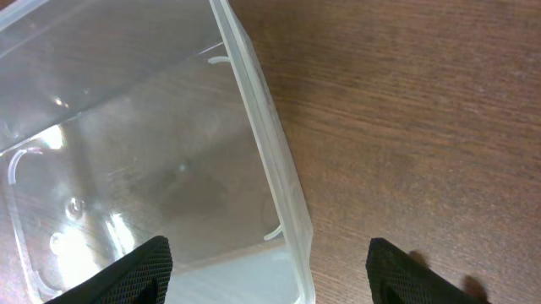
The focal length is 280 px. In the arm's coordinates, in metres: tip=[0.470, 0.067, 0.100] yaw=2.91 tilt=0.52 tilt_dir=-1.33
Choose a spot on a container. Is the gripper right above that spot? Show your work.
Container: pixel (145, 155)
Spot straight below the gripper: (305, 204)
Gap right in the image ≈ -0.139 m
Gap up in the image ≈ 0.034 m
Image right, in the arm's axes = (cos(yaw), sin(yaw)) = (cos(2.91), sin(2.91)) = (-0.973, 0.230)
Image up, in the arm's axes = (-sin(yaw), cos(yaw)) = (-0.230, -0.973)
Move = gap right × image right + gap up × image up = -0.139 × (-0.973, 0.230) + 0.034 × (-0.230, -0.973) = (0.127, -0.065) m
Target = tip + move = (0.470, 0.067) + (0.127, -0.065) = (0.597, 0.002) m
Distance to move = √(0.127² + (-0.065)²) = 0.143 m
Lined up (within 0.02 m)? 0.143 ≥ 0.02, so no
